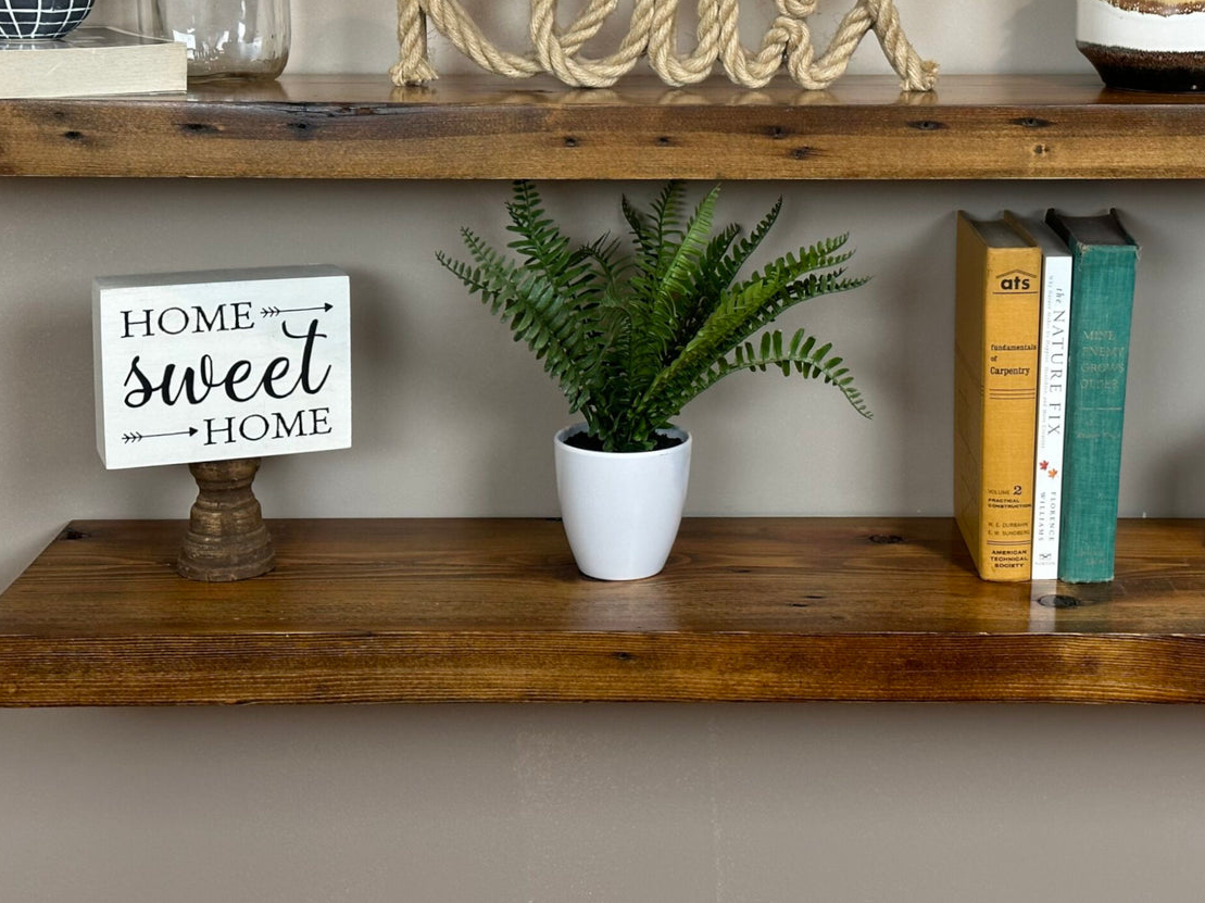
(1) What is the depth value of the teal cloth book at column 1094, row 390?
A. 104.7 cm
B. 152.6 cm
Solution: B
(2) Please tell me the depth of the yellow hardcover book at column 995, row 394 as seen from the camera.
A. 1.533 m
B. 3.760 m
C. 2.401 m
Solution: A
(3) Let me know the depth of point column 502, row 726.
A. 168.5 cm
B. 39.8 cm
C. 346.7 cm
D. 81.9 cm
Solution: A
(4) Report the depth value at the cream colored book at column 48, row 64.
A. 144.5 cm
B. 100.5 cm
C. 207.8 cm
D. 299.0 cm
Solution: A
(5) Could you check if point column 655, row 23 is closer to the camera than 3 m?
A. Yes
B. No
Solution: A
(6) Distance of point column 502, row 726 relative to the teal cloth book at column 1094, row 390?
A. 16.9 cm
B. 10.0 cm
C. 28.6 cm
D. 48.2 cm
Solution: D
